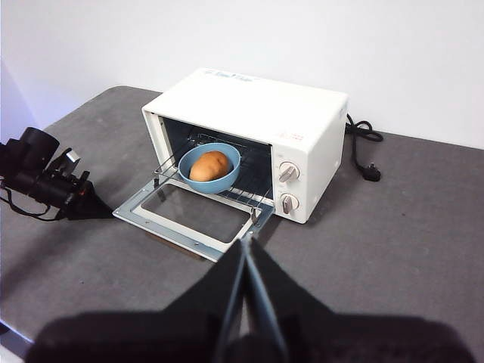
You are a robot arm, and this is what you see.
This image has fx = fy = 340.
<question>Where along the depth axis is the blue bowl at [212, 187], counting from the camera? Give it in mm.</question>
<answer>641</answer>
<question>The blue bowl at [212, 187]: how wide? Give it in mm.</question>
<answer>117</answer>
